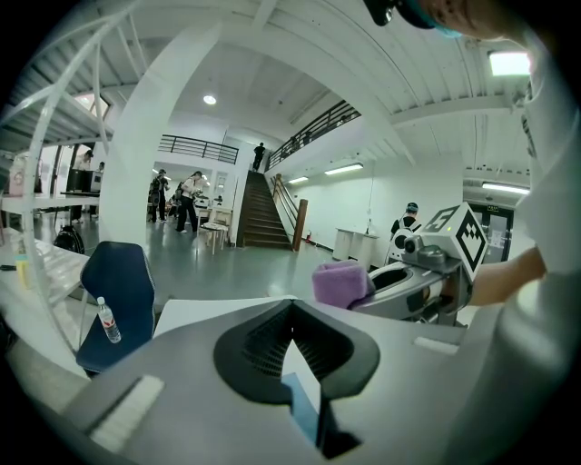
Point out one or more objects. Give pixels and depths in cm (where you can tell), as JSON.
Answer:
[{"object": "cloth", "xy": [340, 282], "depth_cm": 12.5}, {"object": "notebook", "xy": [303, 410]}]

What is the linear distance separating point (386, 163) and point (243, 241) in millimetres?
3537

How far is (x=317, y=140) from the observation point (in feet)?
9.497

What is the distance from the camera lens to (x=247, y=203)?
8.640 ft

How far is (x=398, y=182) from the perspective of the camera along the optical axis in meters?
2.323

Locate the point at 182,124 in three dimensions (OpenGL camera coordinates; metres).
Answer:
(-4.136, 4.079, -3.552)

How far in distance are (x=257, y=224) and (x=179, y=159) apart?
14.135 ft

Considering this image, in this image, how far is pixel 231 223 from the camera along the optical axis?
107.21 inches

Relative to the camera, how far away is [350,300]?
122mm

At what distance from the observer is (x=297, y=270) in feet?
6.947

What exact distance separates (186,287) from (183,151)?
5549mm

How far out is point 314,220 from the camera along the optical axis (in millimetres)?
4104

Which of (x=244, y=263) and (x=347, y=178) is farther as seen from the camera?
(x=347, y=178)

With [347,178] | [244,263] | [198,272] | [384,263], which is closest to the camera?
[198,272]

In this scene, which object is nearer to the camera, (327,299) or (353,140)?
(327,299)

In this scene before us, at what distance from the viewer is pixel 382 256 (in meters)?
2.489

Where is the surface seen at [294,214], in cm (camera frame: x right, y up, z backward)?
(8.6, 45.4, -351.5)

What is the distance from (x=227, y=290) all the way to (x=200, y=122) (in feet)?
20.543
